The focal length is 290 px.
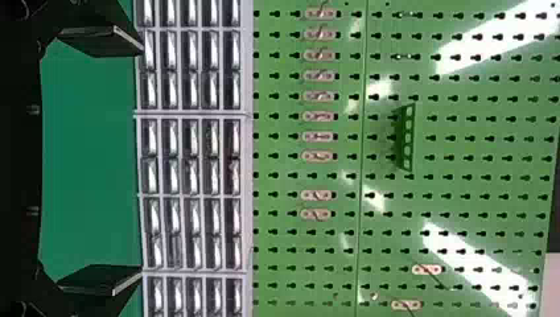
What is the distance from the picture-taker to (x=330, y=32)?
0.694 metres

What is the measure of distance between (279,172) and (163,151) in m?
0.284

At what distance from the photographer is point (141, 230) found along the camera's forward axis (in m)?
0.595

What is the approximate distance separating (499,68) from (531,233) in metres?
0.432

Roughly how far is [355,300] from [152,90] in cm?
71.0

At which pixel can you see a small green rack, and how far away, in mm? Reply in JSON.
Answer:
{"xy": [407, 138], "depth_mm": 690}

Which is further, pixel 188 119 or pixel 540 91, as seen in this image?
pixel 540 91

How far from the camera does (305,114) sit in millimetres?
713

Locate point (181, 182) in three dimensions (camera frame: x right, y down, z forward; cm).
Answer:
(-20.4, 4.4, 58.2)

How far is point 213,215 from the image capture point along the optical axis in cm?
60.2

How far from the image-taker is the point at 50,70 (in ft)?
1.235

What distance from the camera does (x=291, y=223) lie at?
0.740 m

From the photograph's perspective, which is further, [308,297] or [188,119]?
[308,297]

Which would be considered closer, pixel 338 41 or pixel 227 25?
pixel 227 25

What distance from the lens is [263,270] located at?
75.3 centimetres

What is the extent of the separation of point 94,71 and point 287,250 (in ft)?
1.880

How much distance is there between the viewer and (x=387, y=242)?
2.425 feet

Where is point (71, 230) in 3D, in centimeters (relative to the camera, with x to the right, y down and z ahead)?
(-31.1, 10.3, 42.0)
